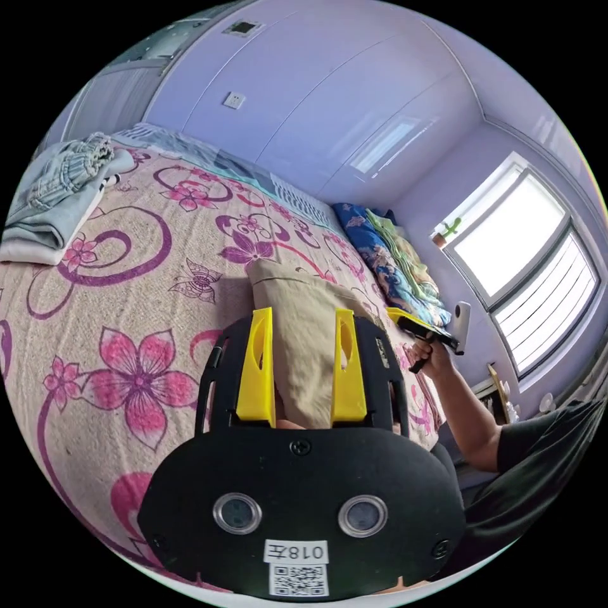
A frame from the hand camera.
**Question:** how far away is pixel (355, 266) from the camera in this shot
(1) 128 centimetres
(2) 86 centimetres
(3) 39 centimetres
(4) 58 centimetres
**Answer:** 2

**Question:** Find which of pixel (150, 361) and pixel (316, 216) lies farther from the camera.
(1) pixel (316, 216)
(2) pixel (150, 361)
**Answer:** 1

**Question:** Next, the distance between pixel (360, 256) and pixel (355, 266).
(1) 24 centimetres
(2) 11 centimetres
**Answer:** 1

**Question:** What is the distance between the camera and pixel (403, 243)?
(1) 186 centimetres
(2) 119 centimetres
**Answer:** 2

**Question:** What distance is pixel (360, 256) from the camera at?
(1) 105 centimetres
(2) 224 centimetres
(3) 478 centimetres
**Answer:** 1

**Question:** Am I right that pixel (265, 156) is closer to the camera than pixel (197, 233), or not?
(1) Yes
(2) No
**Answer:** 2

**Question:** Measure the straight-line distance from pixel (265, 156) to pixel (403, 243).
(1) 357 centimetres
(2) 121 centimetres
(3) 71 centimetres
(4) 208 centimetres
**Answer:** 2

